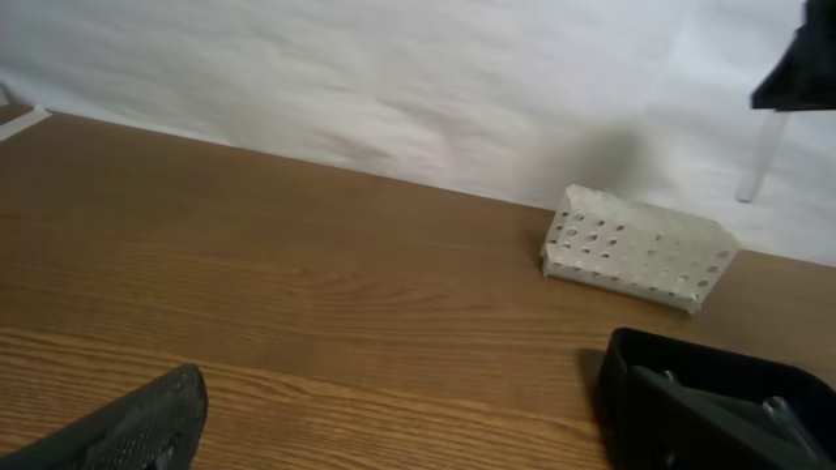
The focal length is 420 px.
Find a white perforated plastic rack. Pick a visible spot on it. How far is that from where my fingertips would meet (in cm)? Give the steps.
Where the fingertips would meet: at (410, 392), depth ≈ 9.6 cm
White perforated plastic rack: at (636, 248), depth ≈ 46.3 cm
Forward = object depth - fingertip depth = 46.3 - 9.6 = 36.7 cm
Right of the fingertips ≈ 25.0 cm
Down from the fingertips ≈ -2.2 cm
Distance = √(forward² + right² + down²) = √(36.7² + 25.0² + (-2.2)²) = 44.5 cm
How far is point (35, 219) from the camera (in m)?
0.39
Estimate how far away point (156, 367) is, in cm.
28.6
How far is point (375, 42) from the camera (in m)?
0.54
